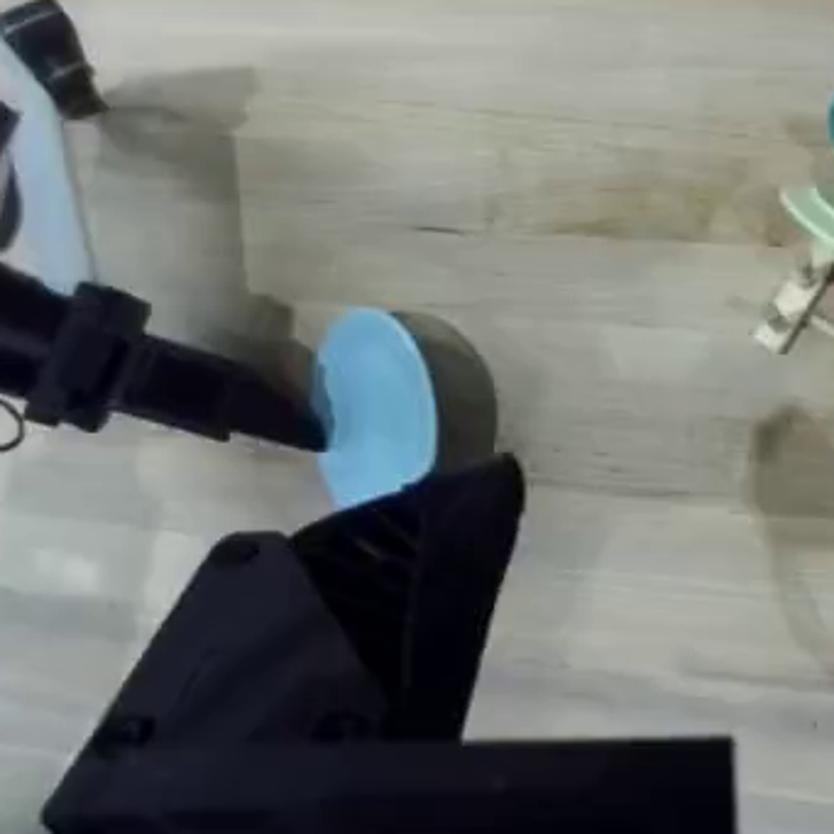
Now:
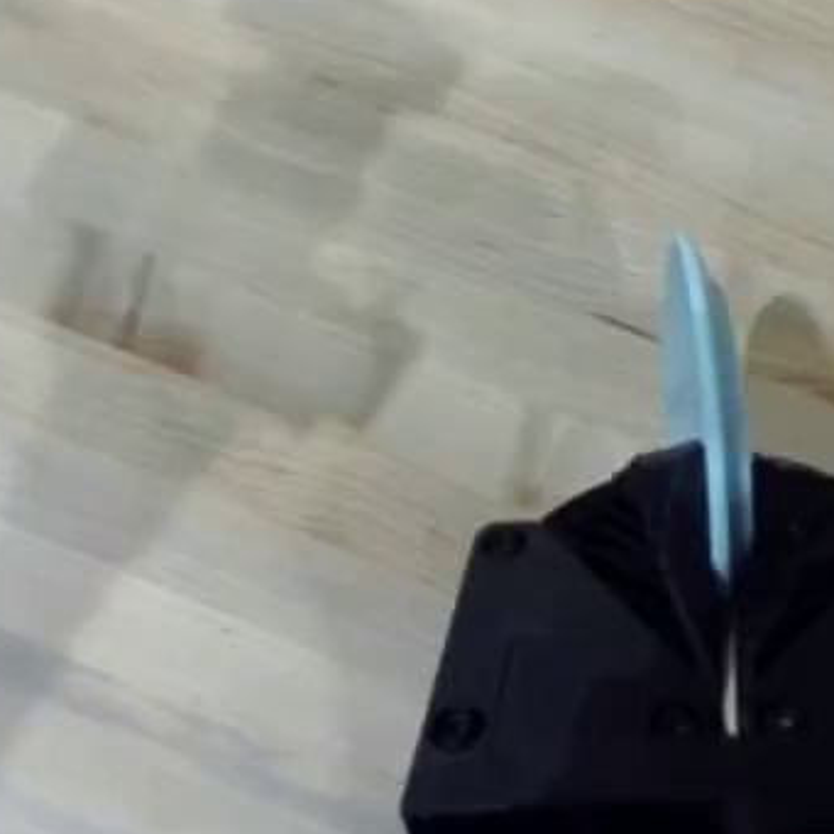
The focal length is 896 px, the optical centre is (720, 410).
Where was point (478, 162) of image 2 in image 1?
[298, 143]
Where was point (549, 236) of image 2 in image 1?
[363, 180]
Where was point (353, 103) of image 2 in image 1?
[199, 130]
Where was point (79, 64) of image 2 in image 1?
hidden
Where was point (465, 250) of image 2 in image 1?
[307, 211]
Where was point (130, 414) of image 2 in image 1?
hidden
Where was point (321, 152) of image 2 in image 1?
[186, 173]
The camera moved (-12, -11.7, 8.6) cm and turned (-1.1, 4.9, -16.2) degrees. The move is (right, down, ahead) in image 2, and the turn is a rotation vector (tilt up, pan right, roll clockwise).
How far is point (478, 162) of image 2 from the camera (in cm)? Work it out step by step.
Match in image 1: (298, 143)
Lens distortion: small
Without the rotation = (298, 143) rotated by (1.1, -4.9, 16.2) degrees = (298, -11)
Disparity in x = 298 - 478 = -180 px
Pixels from centre = 298 - 720 = -422 px
Depth = (focal length · move right - pixels from centre · move ahead) / disparity = (896 · (-12) - (-422) · 8.6) / (-180) = (-10752 - (-3629.2)) / (-180) = -7122.8 / (-180) = 39.6 cm
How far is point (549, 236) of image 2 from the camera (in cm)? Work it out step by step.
Match in image 1: (363, 180)
Lens distortion: small
Without the rotation = (363, 180) rotated by (1.1, -4.9, 16.2) degrees = (355, 48)
Disparity in x = 355 - 549 = -194 px
Pixels from centre = 355 - 720 = -365 px
Depth = (focal length · move right - pixels from centre · move ahead) / disparity = (896 · (-12) - (-365) · 8.6) / (-194) = (-10752 - (-3139)) / (-194) = -7613 / (-194) = 39.2 cm
